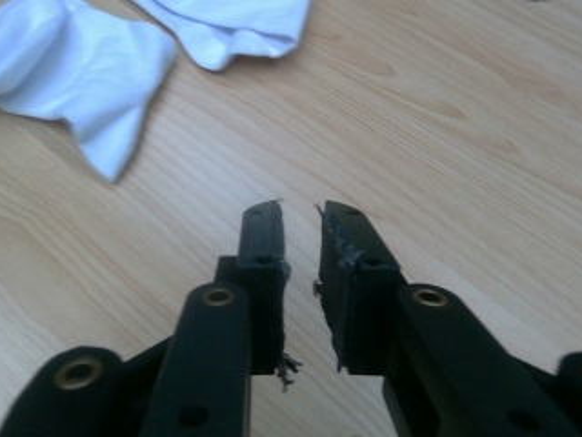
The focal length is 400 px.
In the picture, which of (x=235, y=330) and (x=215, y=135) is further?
(x=215, y=135)

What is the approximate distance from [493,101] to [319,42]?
4.60 inches

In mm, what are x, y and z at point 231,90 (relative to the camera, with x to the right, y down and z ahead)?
(-35, -75, 228)

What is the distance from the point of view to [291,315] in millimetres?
176

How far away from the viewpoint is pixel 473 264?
8.00 inches

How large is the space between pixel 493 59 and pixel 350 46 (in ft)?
0.329

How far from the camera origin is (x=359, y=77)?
0.249 meters

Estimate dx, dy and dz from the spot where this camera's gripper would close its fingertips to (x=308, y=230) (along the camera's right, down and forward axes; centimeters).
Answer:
(0.8, -0.1, 8.4)

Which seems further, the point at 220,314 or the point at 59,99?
the point at 59,99

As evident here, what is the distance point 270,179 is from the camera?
20.5 cm

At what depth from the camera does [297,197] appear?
20.3cm

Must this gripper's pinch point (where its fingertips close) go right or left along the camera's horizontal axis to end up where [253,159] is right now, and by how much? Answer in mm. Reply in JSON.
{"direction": "left", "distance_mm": 20}

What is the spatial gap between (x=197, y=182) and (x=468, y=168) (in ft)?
0.496

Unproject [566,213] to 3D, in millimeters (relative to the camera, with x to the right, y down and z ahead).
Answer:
(150, -2, 227)

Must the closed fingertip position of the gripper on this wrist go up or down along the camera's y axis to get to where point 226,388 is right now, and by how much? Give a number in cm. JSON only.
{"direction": "down", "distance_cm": 1.6}

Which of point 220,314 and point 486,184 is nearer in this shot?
point 220,314

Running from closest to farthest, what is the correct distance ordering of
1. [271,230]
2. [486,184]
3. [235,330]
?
[235,330] → [271,230] → [486,184]

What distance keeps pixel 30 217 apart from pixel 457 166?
0.733ft

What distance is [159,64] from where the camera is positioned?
22.0cm

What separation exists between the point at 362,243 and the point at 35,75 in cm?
20.9

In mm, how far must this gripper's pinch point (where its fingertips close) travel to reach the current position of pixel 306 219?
87

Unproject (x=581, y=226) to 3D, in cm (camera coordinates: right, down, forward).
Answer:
(15.6, 0.4, 22.5)

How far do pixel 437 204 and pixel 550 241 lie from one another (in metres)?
0.062

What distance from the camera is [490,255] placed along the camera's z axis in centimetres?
20.7

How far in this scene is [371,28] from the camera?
0.896 feet

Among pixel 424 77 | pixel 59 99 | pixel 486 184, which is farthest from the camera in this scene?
pixel 424 77

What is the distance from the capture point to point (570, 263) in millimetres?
214
